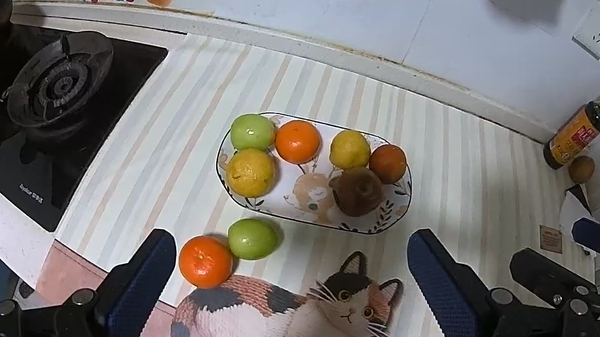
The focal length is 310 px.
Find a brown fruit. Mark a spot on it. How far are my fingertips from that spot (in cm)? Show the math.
Where the fingertips would meet: at (289, 224), depth ≈ 13.1 cm
Brown fruit: at (357, 191), depth ≈ 37.4 cm
Forward = object depth - fingertip depth = 37.4 - 13.1 = 24.3 cm
Right of the fingertips ≈ 8.3 cm
Down from the fingertips ≈ 2.4 cm
Distance = sqrt(forward^2 + right^2 + down^2) = sqrt(24.3^2 + 8.3^2 + 2.4^2) = 25.8 cm
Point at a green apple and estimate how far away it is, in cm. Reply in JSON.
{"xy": [252, 239], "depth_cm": 34.3}
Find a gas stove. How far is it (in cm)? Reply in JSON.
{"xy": [55, 89], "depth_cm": 47.0}
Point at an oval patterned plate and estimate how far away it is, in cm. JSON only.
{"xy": [389, 222], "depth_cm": 39.0}
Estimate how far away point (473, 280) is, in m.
0.075
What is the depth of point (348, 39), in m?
0.526
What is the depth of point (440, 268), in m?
0.085
